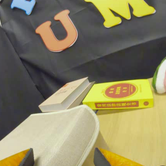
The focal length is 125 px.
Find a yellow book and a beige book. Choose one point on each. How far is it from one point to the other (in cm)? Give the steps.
Yellow book: at (119, 94), depth: about 44.7 cm
Beige book: at (67, 94), depth: about 55.5 cm
Offset across the image: about 19.7 cm
Depth offset = 55.5 - 44.7 = 10.8 cm
Distance = sqrt(offset across the image^2 + depth offset^2) = sqrt(19.7^2 + 10.8^2) = 22.5 cm
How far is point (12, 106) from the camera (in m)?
0.969
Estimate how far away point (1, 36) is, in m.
0.946
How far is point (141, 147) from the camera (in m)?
0.238
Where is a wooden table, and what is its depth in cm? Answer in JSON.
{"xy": [148, 124], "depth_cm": 29.6}
